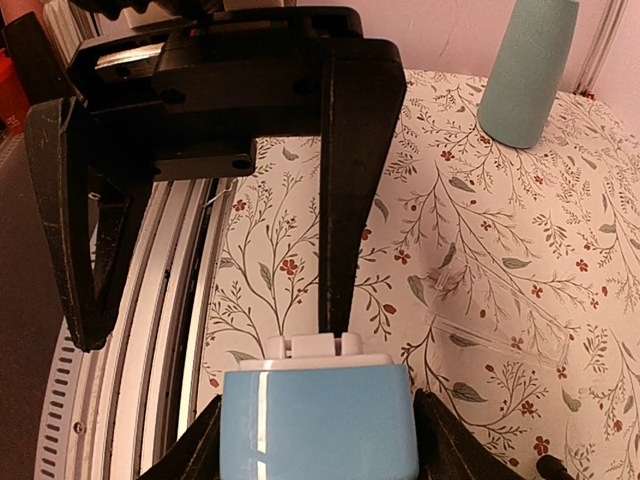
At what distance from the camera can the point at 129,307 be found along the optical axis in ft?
0.919

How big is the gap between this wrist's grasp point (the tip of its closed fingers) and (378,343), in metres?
0.178

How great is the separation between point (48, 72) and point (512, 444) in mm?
857

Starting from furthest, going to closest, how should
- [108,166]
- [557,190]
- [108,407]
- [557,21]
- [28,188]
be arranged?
[28,188] → [557,190] → [557,21] → [108,407] → [108,166]

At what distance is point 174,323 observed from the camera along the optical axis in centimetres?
27.6

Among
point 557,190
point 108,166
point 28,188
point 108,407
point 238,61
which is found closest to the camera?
point 238,61

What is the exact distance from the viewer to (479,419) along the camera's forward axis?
22.0 centimetres

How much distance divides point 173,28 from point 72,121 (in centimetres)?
4.2

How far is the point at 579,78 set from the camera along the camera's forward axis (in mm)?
560

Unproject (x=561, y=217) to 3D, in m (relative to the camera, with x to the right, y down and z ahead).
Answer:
(0.284, -0.025, 0.335)

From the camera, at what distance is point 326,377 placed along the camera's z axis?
61 millimetres

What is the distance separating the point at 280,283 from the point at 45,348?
0.828ft

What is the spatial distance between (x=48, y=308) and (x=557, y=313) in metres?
0.514

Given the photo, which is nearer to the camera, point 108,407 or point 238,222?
point 108,407

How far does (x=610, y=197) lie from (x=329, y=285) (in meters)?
0.490

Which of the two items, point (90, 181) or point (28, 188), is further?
point (28, 188)

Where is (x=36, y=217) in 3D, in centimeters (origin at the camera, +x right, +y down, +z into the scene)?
(-38.6, -2.8, 35.0)

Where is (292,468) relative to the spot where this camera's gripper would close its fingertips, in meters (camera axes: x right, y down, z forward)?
(-0.007, -0.011, -0.042)

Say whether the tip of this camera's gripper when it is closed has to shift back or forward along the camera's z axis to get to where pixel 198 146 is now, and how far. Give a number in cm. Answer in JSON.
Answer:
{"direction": "forward", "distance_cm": 3.2}

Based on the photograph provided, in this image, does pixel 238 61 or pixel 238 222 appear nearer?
pixel 238 61

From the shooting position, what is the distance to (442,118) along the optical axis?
439 mm

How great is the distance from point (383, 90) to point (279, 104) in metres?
0.033

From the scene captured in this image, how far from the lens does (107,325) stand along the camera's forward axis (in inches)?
3.81

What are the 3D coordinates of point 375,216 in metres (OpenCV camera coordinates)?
(0.054, -0.022, 0.338)

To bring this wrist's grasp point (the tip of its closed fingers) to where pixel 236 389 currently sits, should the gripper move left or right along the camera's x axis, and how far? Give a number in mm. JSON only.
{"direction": "left", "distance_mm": 18}

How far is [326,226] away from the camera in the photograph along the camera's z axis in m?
0.081

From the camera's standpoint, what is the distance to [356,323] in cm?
27.3
